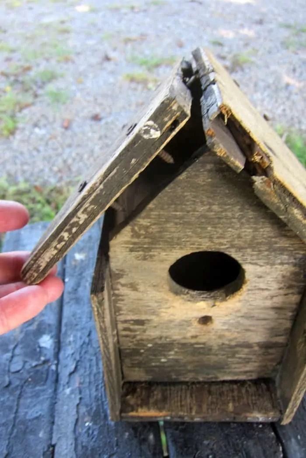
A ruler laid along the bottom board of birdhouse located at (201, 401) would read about 9.9 centimetres.
